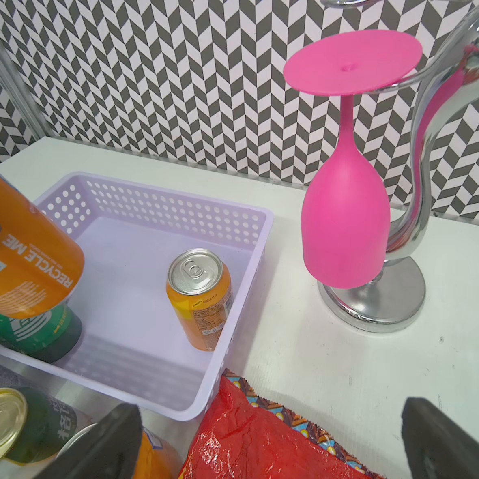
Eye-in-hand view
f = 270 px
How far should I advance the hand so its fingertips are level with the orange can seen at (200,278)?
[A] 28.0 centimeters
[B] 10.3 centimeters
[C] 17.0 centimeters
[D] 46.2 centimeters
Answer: C
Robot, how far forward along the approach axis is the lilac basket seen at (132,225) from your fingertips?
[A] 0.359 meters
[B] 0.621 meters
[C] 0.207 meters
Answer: A
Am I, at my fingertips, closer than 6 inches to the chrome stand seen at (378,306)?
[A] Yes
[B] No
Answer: B
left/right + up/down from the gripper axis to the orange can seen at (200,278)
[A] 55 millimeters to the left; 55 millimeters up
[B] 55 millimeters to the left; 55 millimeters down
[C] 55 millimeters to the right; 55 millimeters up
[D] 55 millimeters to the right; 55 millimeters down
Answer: B
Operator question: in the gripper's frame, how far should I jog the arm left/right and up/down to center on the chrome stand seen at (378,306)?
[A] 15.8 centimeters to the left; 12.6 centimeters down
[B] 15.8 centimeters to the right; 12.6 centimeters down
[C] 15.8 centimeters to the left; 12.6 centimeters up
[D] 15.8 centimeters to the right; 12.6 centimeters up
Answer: B
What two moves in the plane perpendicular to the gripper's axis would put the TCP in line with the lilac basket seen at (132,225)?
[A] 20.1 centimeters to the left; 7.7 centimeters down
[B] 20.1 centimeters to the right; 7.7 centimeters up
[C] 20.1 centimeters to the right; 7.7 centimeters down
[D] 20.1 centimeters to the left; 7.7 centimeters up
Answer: A
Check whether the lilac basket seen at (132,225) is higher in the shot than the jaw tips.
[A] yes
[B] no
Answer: A
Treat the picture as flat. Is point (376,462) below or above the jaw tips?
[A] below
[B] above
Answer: A
